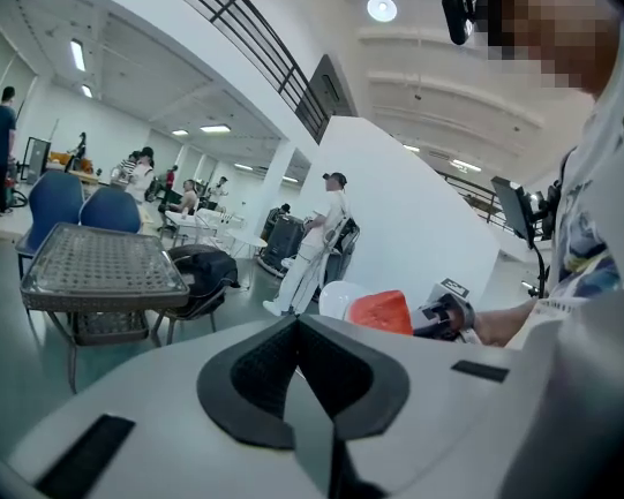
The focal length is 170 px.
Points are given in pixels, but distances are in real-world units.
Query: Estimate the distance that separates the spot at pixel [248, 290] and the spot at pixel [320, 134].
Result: 13.0 ft
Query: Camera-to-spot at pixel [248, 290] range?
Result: 7.0 ft
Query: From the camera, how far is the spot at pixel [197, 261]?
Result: 3.4 ft
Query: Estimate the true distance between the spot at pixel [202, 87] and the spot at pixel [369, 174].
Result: 11.8 ft
